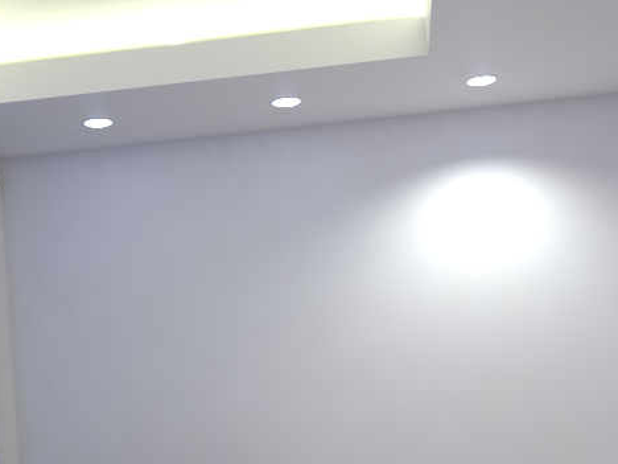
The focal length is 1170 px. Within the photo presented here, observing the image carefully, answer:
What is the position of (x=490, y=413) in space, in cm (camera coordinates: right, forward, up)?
(81, 515, -80)

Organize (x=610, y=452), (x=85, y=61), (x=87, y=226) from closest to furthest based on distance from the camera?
(x=85, y=61) < (x=610, y=452) < (x=87, y=226)

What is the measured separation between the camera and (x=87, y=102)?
4.79 m

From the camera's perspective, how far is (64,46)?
4821mm

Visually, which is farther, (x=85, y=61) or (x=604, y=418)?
(x=604, y=418)

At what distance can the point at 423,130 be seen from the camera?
5.39 metres

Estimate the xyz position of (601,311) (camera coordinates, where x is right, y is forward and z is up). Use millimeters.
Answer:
(1288, 5194, -352)

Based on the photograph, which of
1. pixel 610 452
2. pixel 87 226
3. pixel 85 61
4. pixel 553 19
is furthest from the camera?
pixel 87 226

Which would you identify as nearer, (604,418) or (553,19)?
(553,19)

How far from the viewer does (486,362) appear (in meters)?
5.19

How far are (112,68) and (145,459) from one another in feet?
5.78

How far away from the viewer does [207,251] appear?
5.38 meters

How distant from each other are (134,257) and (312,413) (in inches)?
43.1

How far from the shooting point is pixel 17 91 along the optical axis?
15.4 ft

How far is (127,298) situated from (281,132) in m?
1.04

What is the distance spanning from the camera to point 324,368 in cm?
525

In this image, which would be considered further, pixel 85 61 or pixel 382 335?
pixel 382 335

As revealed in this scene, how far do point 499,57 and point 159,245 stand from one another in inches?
69.1

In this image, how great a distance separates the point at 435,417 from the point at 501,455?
1.10ft

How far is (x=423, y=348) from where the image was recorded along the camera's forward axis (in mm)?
5226

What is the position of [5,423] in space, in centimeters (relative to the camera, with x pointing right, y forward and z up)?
(-140, 529, -88)

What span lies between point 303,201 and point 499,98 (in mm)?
975

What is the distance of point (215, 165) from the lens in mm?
5448
